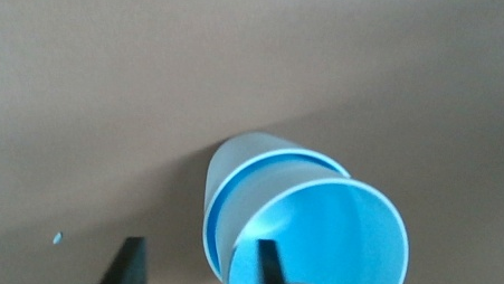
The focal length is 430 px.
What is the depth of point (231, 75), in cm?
26.5
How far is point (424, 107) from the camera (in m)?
0.286
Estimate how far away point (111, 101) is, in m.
0.258
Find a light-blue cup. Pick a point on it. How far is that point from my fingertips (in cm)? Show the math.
Where the fingertips would meet: pixel (199, 278), depth: about 16.4 cm
Light-blue cup: pixel (276, 190), depth: about 16.6 cm
Forward = object depth - fingertip depth = 16.6 - 16.4 = 0.2 cm
Right of the fingertips: about 2.9 cm
Down from the fingertips: about -3.3 cm
Total distance = sqrt(forward^2 + right^2 + down^2) = sqrt(0.2^2 + 2.9^2 + (-3.3)^2) = 4.4 cm
